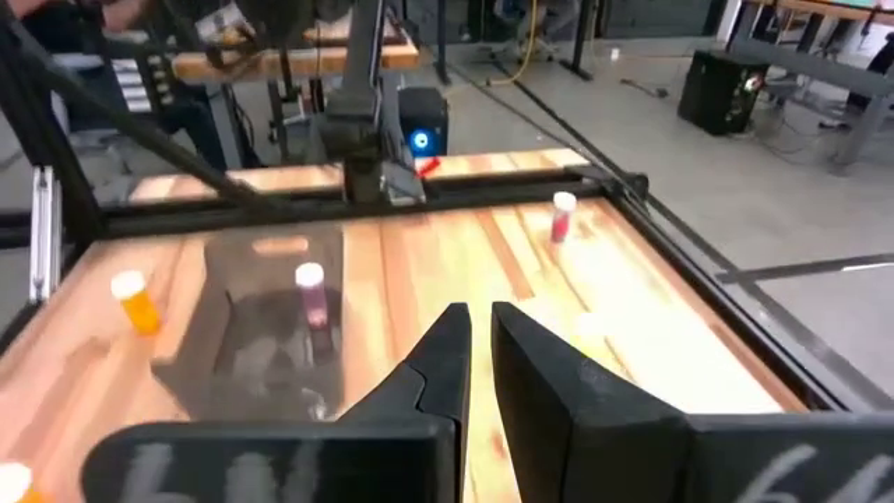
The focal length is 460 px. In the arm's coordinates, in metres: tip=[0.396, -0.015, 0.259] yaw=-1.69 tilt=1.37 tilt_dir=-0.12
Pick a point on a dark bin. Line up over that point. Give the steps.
Dark bin: at (266, 329)
Where the gripper would land: below the picture
Error right in the picture: about -0.198 m
Error up in the picture: about 0.272 m
Picture right, in the arm's axes = (cos(yaw), sin(yaw)) = (cos(-1.69), sin(-1.69)) = (-0.119, -0.993)
Picture up, in the arm's axes = (-sin(yaw), cos(yaw)) = (0.993, -0.119)
Move = error right * picture right + error up * picture up = -0.198 * (-0.119, -0.993) + 0.272 * (0.993, -0.119) = (0.294, 0.164) m
New position = tip + move = (0.396, -0.015) + (0.294, 0.164) = (0.690, 0.149) m
Distance to move = sqrt(0.294^2 + 0.164^2) = 0.337 m
Lined up already (within 0.02 m)? 0.337 >= 0.02, so no
